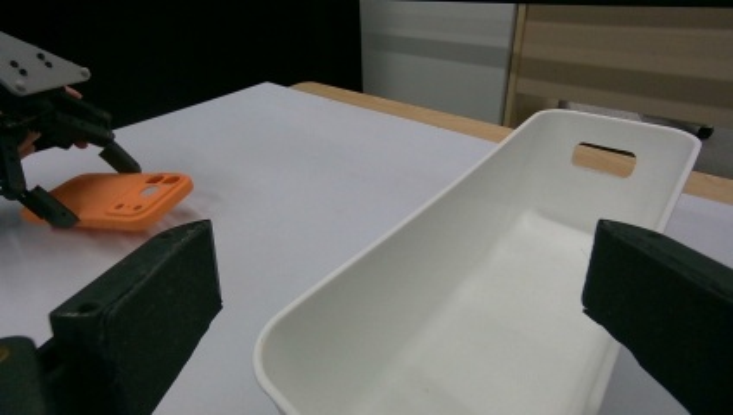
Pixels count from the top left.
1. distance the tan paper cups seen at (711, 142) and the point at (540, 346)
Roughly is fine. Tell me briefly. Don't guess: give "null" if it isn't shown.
null
2. Out of the case seen at (111, 203) and the point at (512, 18), which is closer in? Tell me briefly. Don't guess: give "null" if it isn't shown.
The case seen at (111, 203) is the nearer one.
3. The bin seen at (521, 260) or the point at (386, 298): which one is farther away from the camera? Tell me briefly. Don't guess: give "null" if it isn't shown.
The bin seen at (521, 260) is further.
